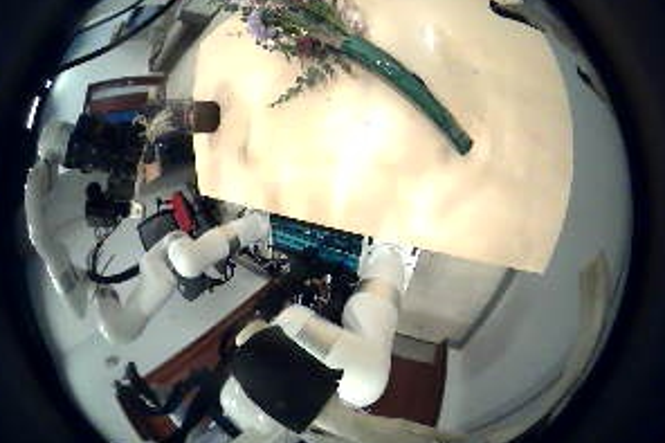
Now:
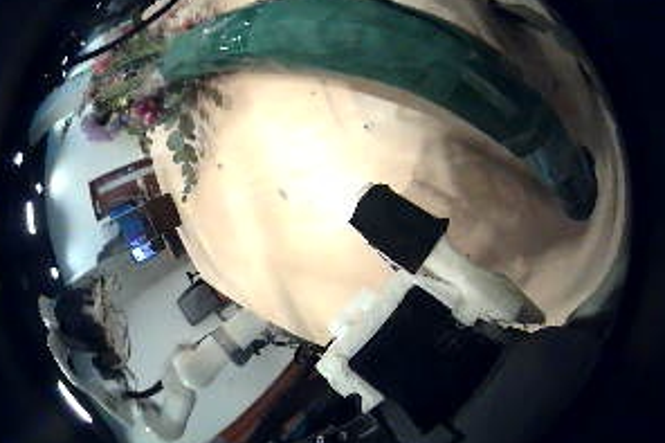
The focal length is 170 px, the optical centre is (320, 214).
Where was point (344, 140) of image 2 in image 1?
[400, 115]
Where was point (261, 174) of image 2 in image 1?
[359, 112]
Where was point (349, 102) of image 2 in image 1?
[406, 105]
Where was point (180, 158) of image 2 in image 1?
[304, 81]
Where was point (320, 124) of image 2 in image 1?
[395, 107]
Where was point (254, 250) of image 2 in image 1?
[324, 148]
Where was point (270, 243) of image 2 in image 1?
[342, 144]
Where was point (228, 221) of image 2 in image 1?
[310, 128]
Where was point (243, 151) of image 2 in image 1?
[353, 99]
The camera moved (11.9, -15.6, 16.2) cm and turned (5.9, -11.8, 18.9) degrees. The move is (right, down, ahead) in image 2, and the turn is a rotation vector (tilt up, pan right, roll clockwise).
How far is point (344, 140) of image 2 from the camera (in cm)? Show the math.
In image 1: (400, 115)
Lens distortion: too large to triangulate
Depth by eye ≈ 8.7 cm
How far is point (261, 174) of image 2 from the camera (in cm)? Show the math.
In image 1: (359, 112)
Lens distortion: too large to triangulate
Depth by eye ≈ 13.4 cm
